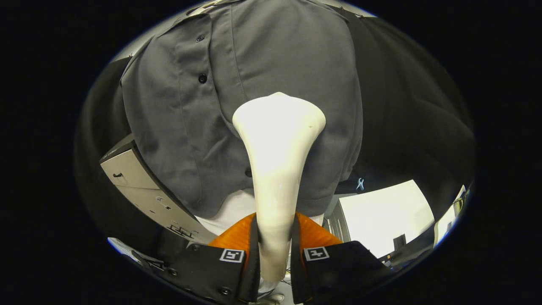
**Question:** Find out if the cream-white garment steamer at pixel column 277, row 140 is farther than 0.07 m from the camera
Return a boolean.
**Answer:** True

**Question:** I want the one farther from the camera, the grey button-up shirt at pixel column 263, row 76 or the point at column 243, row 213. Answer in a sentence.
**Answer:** Comparing how far the grey button-up shirt at pixel column 263, row 76 and the point at column 243, row 213 are from the camera, the farther is the point at column 243, row 213.

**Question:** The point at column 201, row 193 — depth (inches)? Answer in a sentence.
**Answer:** From where the picture was taken, the point at column 201, row 193 is about 9.9 in away.

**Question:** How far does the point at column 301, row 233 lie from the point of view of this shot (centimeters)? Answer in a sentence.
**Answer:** The point at column 301, row 233 lies at roughly 9.5 cm from the camera.

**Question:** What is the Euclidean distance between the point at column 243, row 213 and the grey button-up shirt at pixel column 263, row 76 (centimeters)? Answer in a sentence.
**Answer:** Measured in 3D, the distance from the point at column 243, row 213 to the grey button-up shirt at pixel column 263, row 76 is 30.6 cm.

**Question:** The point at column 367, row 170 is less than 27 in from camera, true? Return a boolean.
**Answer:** False

